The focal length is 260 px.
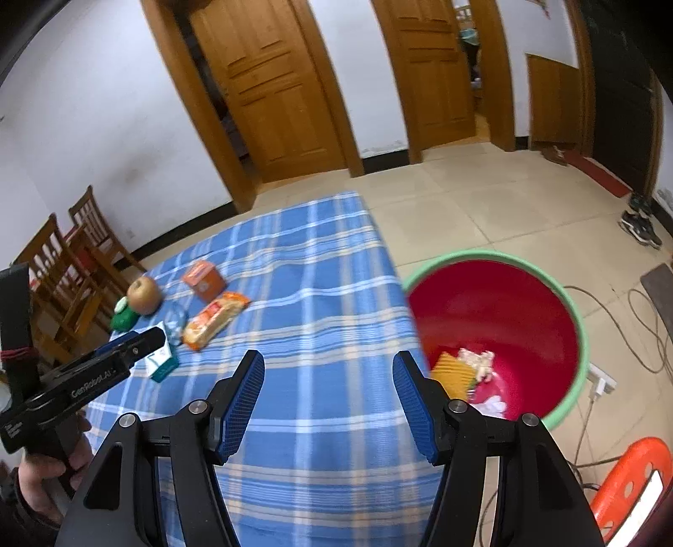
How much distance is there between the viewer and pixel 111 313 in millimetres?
1590

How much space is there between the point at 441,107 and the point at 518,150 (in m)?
0.76

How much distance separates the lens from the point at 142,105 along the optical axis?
43.31 inches

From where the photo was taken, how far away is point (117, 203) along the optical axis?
159.9cm

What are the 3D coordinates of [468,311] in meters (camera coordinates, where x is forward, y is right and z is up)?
(0.361, 0.213, -0.037)

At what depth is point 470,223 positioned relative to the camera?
43.75 inches

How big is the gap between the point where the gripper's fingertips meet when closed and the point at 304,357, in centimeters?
13.2

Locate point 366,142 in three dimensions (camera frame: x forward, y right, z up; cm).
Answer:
(155.6, 24.8, 98.2)

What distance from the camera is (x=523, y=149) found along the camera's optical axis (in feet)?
4.98

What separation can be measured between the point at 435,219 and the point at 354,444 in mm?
1237

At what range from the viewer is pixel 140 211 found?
67.37 inches

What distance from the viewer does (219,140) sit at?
152.4 cm

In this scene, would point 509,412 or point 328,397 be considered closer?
point 328,397

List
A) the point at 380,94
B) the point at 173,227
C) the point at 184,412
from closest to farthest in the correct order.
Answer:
the point at 184,412 → the point at 380,94 → the point at 173,227

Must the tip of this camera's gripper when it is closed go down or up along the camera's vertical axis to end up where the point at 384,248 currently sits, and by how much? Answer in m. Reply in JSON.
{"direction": "up", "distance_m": 0.088}

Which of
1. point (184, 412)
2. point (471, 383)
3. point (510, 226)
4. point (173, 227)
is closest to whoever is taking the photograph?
point (184, 412)

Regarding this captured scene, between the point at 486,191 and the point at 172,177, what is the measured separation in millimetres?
2152

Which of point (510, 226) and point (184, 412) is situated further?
point (510, 226)

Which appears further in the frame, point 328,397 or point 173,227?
point 173,227

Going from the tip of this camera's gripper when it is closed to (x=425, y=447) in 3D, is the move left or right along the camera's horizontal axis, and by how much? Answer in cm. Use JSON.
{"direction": "right", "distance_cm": 2.9}

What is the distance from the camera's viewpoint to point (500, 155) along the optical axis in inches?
59.70

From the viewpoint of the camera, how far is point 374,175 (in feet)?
5.54

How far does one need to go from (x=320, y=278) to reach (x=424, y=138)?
2.02 m

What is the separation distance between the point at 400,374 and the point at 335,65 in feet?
5.68

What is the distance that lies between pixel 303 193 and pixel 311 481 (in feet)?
6.03

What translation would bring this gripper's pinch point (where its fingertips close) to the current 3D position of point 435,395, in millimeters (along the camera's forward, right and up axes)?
(-49, 35, -1)

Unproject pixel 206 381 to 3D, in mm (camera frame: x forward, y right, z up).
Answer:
(264, -144, -108)
